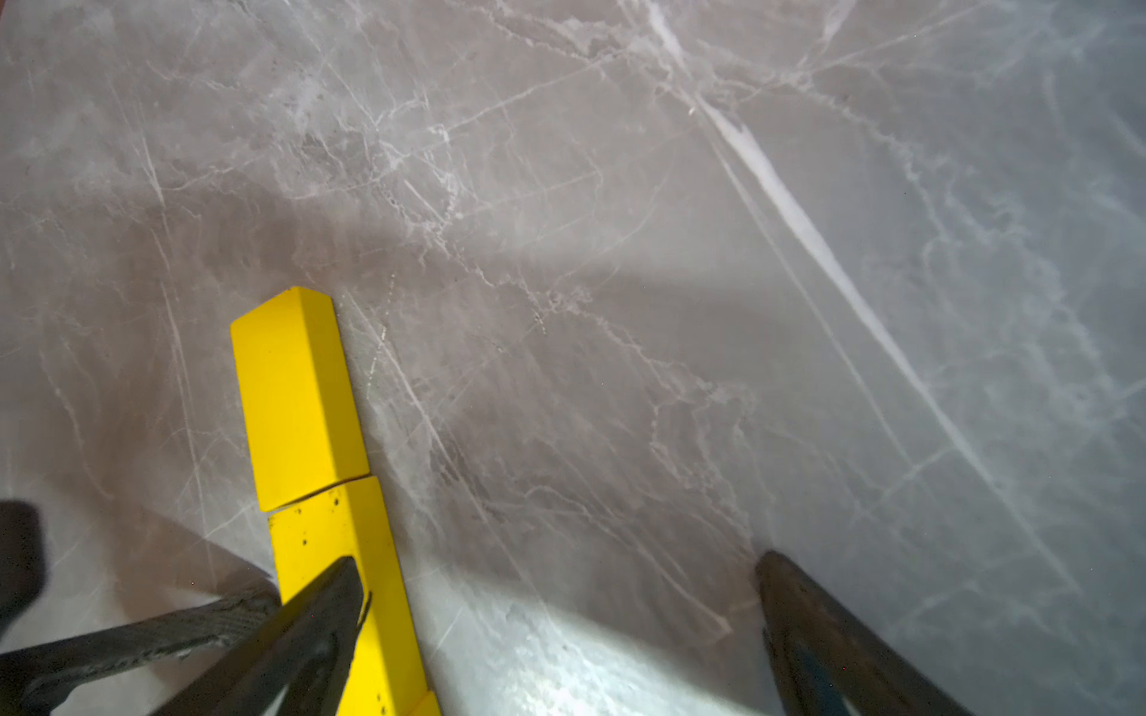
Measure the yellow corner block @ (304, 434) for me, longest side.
It's 61 millimeters long.
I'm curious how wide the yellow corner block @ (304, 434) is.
Close to 34 millimeters.
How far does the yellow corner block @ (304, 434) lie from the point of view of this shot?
The camera is 123 millimeters from the yellow corner block @ (304, 434).
